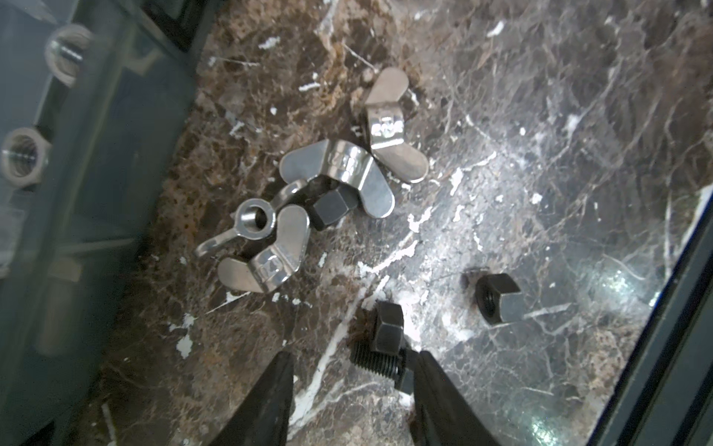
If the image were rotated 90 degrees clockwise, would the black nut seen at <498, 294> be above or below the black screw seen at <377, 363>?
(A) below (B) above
(A)
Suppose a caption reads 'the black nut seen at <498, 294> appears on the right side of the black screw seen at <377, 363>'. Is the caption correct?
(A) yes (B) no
(A)
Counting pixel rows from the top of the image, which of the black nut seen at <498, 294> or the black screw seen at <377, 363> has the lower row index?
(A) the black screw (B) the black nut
(B)
